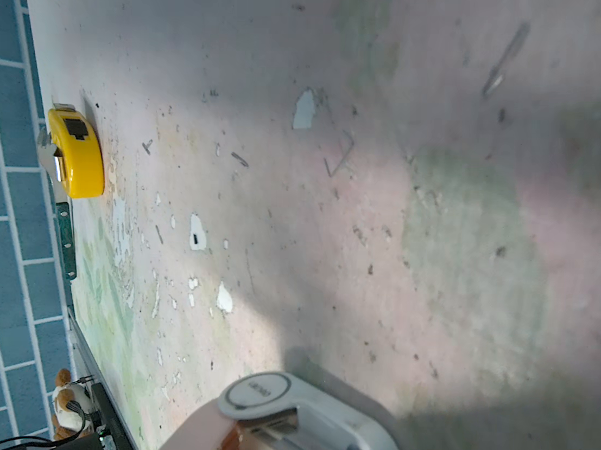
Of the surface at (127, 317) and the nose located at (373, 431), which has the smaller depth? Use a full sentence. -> Of the surface at (127, 317) and the nose located at (373, 431), the lower depth value goes to the nose located at (373, 431).
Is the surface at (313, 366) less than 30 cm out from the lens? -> yes
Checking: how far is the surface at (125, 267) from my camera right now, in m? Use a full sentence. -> From the viewpoint of this photo, the surface at (125, 267) is 0.324 m away.
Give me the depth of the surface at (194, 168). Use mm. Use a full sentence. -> The surface at (194, 168) sits 187 mm from the camera.
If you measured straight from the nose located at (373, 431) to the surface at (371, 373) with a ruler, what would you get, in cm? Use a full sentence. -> Measured in 3D, the distance from the nose located at (373, 431) to the surface at (371, 373) is 1.4 cm.
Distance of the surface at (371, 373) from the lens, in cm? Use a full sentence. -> From where the picture was taken, the surface at (371, 373) is about 9.8 cm away.
